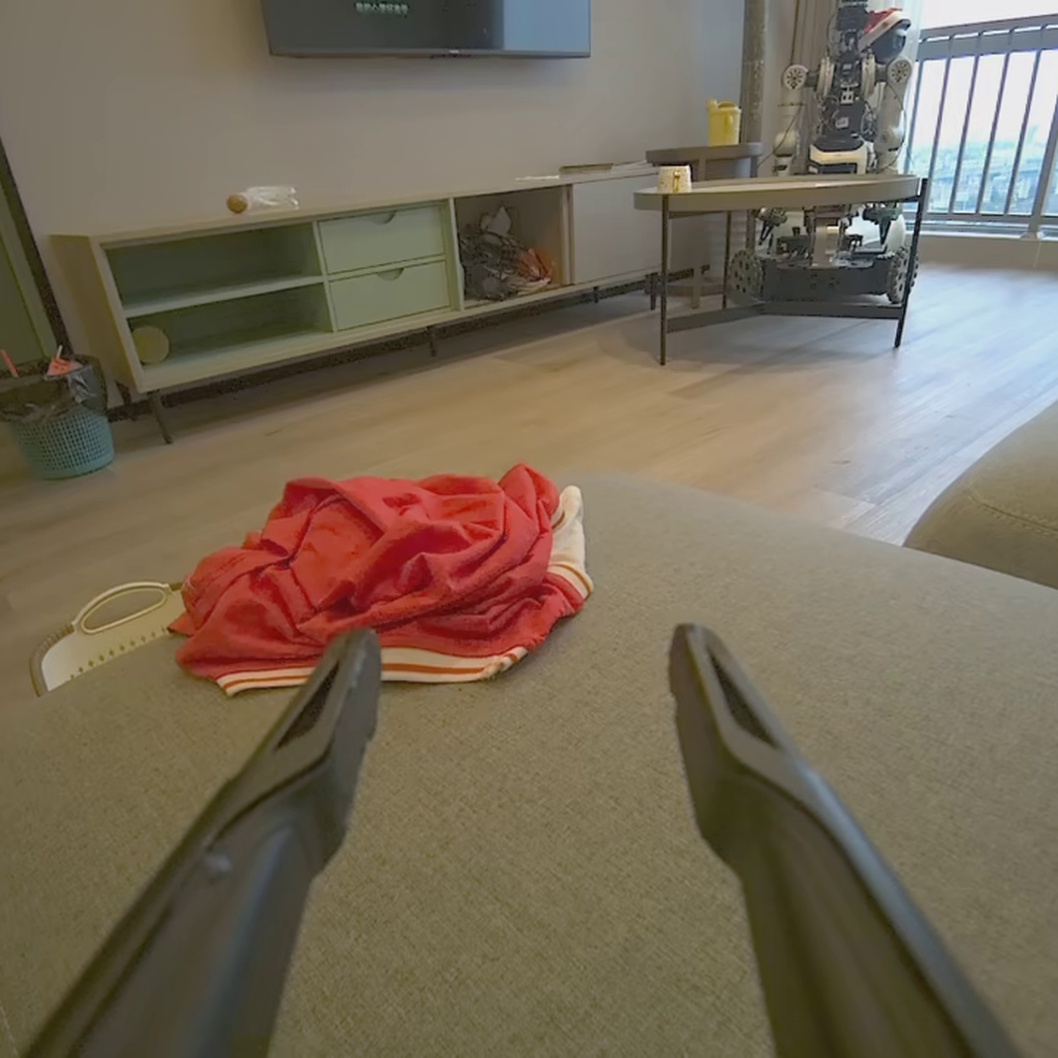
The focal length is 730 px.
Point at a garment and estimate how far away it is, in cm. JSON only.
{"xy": [396, 566], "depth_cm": 34.9}
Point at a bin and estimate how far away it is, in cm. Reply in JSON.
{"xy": [47, 419], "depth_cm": 153.7}
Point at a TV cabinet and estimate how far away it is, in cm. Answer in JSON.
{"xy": [335, 278], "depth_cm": 191.6}
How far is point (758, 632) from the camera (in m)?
0.34
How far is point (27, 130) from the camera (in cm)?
167.0
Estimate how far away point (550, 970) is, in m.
0.21
